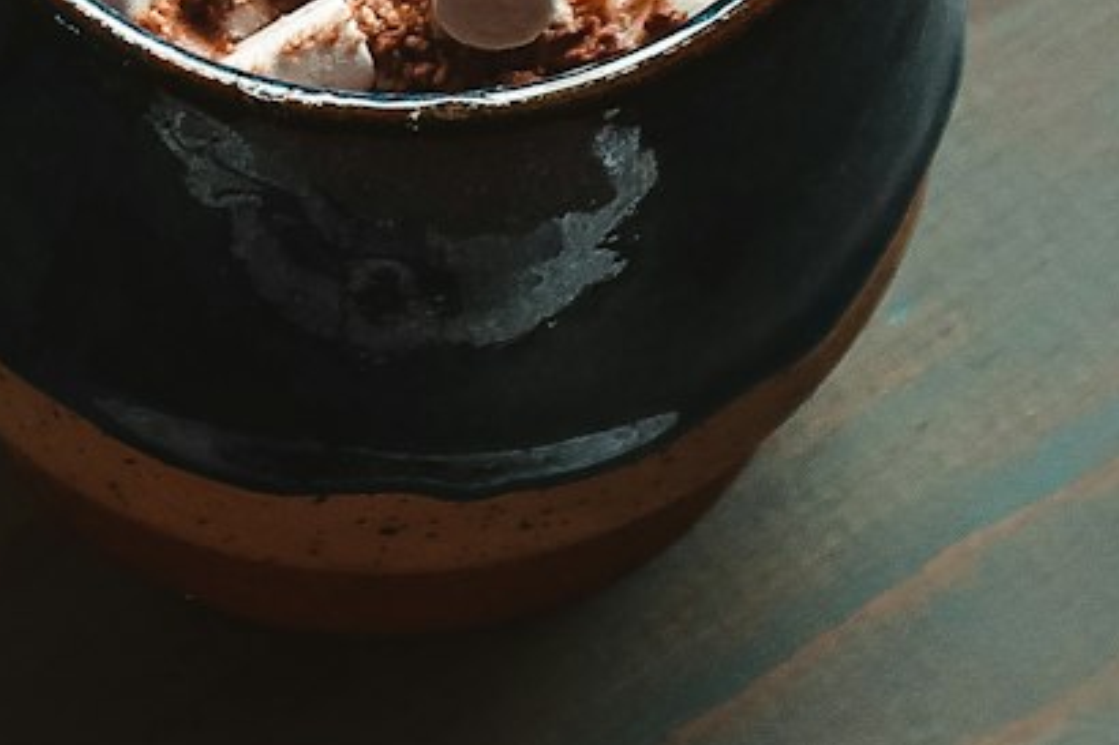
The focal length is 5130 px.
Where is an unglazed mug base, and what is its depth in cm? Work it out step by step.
Pixel: (361, 528)
Opposite edges: (1, 446), (713, 503)
Size in the image = sqrt((713 - 1)**2 + (503 - 446)**2) = 714 px
True size ~ 6.3 cm
Distance from the camera = focal length * true size / size in the image = 5130 * 6.3 / 714 = 45.3 cm
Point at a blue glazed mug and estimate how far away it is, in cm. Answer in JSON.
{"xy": [427, 233], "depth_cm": 41.7}
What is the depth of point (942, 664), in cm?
49.0
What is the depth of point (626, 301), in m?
0.426
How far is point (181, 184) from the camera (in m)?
0.422
